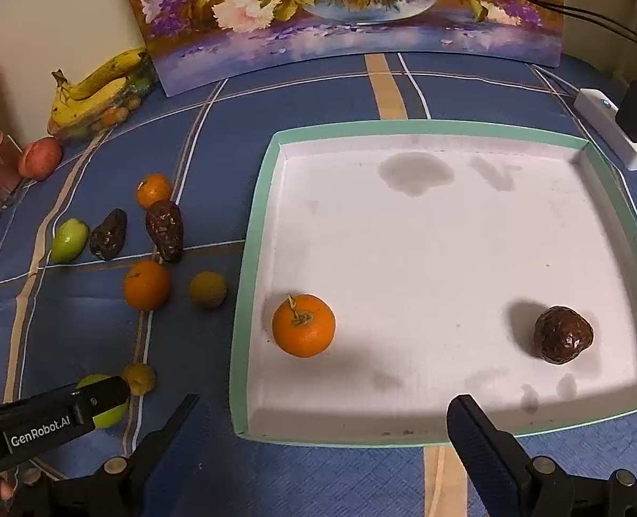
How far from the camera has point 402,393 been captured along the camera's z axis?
16.9 cm

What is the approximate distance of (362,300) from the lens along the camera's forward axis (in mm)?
201

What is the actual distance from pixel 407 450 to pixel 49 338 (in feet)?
1.107

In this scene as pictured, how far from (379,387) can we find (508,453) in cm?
11.4

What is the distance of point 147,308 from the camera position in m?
0.215

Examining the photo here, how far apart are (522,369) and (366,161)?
0.641ft

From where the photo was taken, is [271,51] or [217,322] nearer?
[217,322]

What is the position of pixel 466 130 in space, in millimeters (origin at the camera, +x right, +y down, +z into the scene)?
(122, -112, 239)

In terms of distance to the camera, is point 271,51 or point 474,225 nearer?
point 474,225

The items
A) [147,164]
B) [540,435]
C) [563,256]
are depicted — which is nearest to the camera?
[540,435]

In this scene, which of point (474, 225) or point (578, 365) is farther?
point (474, 225)

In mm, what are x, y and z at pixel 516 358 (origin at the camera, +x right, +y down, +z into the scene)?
(121, 57, 165)

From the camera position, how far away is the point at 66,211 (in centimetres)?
33.2

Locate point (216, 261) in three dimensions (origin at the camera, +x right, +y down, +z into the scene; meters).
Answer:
(-0.078, 0.001, 0.240)

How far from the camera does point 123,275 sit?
255 millimetres

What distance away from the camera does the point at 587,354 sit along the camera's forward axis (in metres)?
0.154

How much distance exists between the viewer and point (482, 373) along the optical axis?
6.50 inches

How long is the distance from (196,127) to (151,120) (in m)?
0.111

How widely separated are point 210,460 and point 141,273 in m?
0.139

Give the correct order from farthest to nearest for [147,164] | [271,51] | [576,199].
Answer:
[271,51] → [147,164] → [576,199]

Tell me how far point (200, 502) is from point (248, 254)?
0.538 feet

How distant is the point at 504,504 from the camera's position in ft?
0.175

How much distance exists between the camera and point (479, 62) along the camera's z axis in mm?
341
